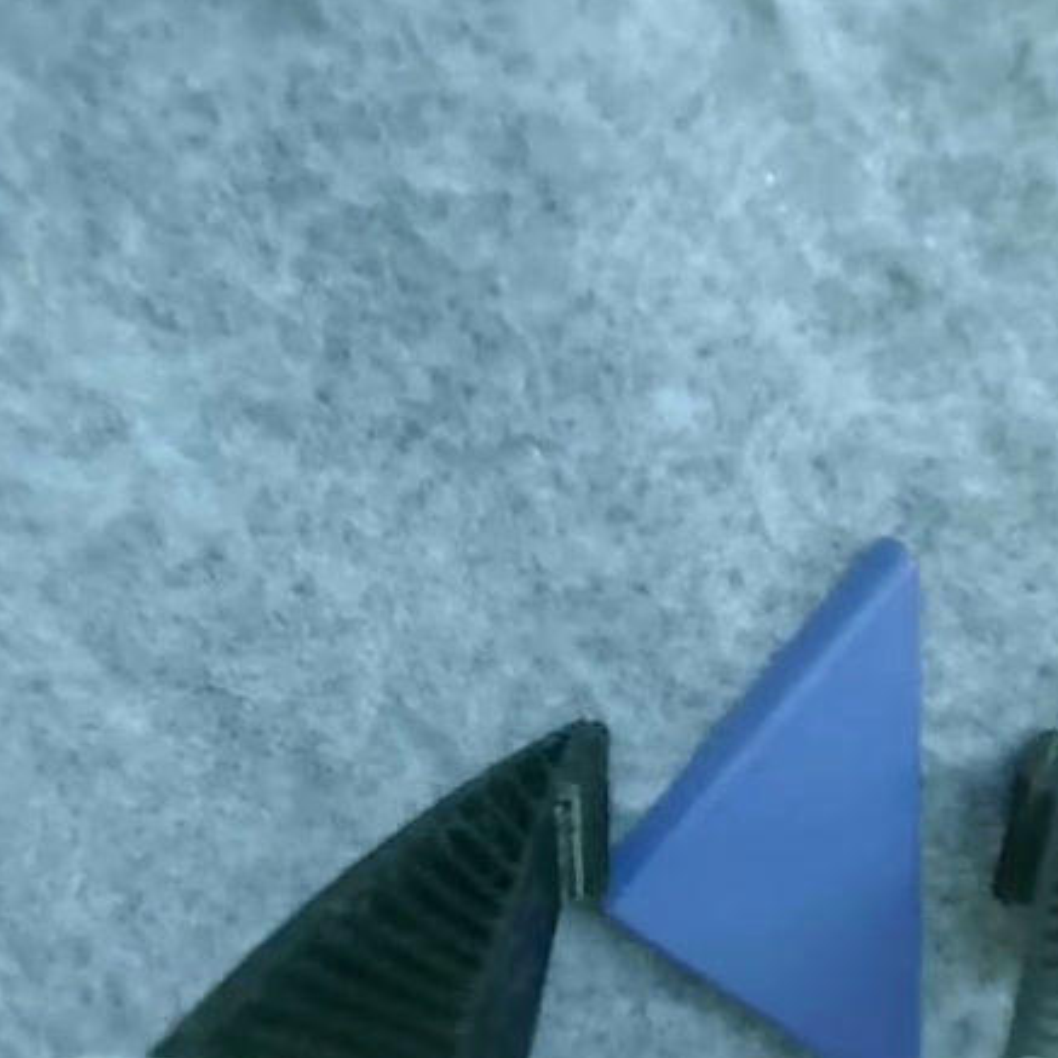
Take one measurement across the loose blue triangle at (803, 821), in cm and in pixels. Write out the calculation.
True size: about 3.0 cm
Opposite edges: (640, 821), (918, 821)
Size in pixels = 918 - 640 = 278 px
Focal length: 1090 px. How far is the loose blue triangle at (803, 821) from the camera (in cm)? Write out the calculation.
Depth = focal length * true size / size in pixels = 1090 * 3.0 / 278 = 11.8 cm
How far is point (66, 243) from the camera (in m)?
0.115
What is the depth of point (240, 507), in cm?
12.0
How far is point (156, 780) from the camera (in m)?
0.130
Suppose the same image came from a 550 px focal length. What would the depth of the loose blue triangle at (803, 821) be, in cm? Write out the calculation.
Depth = focal length * true size / size in pixels = 550 * 3.0 / 278 = 5.9 cm
